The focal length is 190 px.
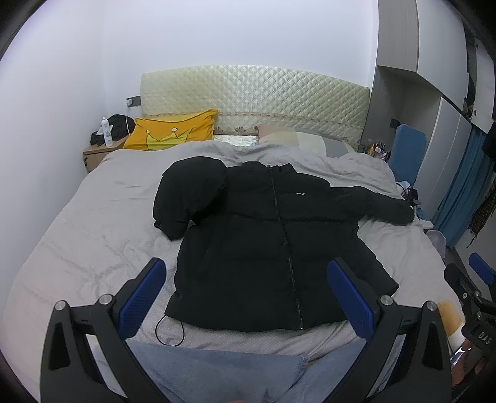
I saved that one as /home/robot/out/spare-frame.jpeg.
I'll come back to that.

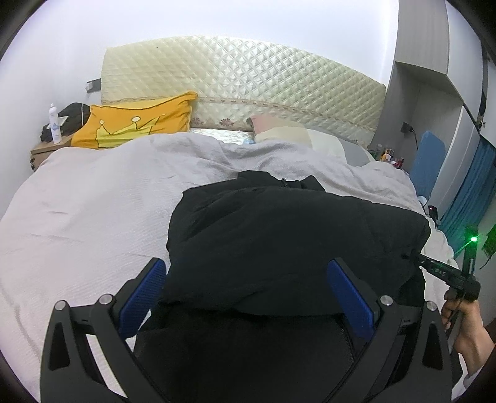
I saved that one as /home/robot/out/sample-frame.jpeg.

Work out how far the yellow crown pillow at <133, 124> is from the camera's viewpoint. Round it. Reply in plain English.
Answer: Relative to the camera, the yellow crown pillow at <133, 124> sits at a depth of 66 cm.
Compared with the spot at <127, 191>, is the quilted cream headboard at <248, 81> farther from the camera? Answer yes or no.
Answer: yes
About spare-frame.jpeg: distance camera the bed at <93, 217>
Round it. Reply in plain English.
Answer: Seen from the camera, the bed at <93, 217> lies at a depth of 55 cm.
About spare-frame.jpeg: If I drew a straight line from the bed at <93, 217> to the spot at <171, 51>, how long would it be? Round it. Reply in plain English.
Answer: The distance separating the bed at <93, 217> and the spot at <171, 51> is roughly 123 cm.
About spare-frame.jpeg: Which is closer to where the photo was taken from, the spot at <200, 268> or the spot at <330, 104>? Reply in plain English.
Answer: Of the spot at <200, 268> and the spot at <330, 104>, nearest the camera position is the spot at <200, 268>.
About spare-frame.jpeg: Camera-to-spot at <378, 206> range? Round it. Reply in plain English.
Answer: The distance between the lens and the spot at <378, 206> is 57 cm.
